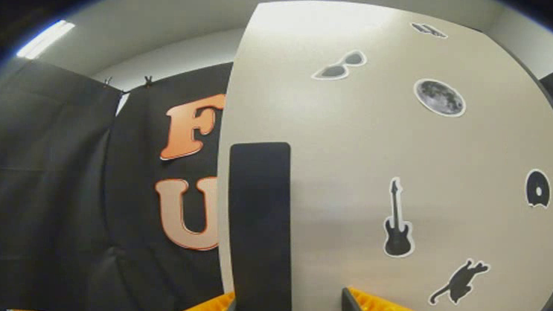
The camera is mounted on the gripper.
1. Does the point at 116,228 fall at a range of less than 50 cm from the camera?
no
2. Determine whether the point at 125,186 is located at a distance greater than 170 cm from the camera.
no
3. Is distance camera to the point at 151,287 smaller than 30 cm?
no
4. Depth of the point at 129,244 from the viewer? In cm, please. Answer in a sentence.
By my estimate, the point at 129,244 is 69.7 cm from the camera.
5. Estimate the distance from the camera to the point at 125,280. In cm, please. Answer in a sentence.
From where the picture was taken, the point at 125,280 is about 67.4 cm away.
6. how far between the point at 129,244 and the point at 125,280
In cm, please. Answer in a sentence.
The real-world distance between the point at 129,244 and the point at 125,280 is approximately 22.7 cm.
